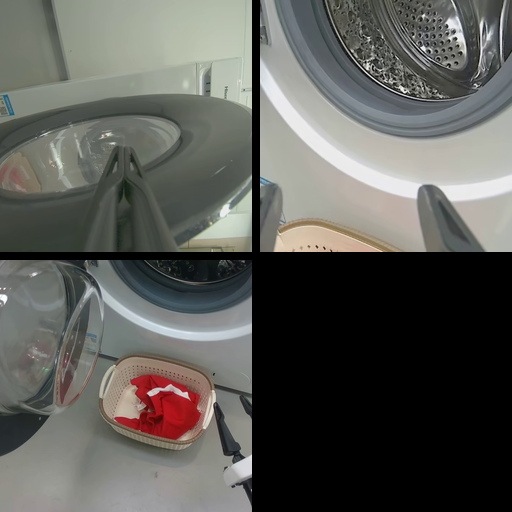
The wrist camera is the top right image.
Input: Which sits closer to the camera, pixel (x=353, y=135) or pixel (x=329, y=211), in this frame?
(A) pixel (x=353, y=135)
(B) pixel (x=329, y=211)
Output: A
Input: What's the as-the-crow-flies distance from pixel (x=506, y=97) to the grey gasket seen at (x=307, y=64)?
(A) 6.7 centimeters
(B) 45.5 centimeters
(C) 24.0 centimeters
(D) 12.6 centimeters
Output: C
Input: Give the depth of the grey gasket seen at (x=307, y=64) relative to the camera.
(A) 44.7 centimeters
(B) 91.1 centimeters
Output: A
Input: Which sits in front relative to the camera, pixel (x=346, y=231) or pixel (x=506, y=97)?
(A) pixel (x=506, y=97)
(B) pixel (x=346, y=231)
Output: A
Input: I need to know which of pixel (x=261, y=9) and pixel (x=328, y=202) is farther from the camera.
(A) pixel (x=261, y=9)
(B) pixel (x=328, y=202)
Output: B
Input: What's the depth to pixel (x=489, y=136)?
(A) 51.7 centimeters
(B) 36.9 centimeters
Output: B
